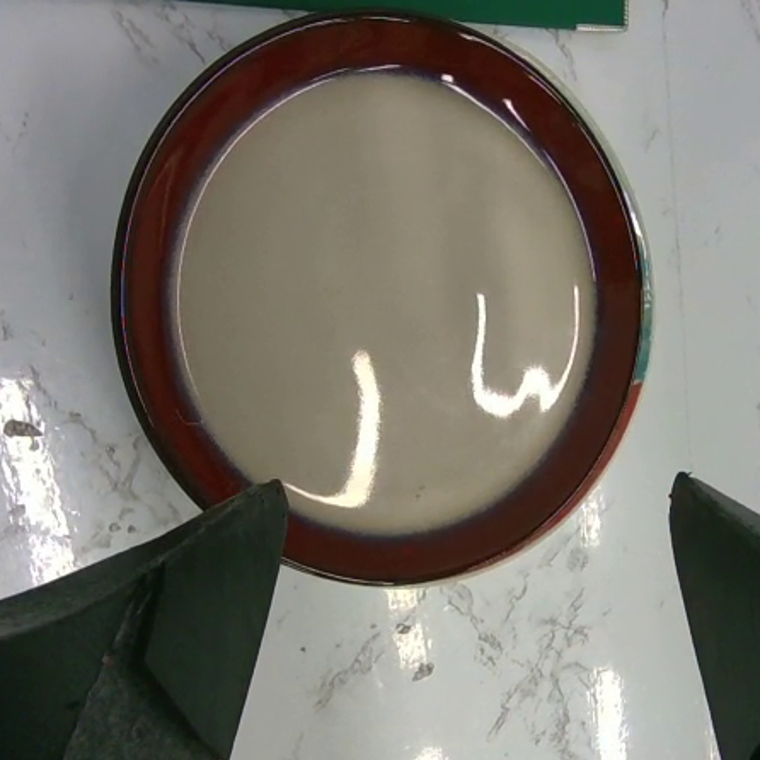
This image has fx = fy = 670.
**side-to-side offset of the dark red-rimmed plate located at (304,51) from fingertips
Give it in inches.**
It's 2.1 in to the left.

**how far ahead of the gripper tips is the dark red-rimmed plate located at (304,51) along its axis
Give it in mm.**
Approx. 138 mm.

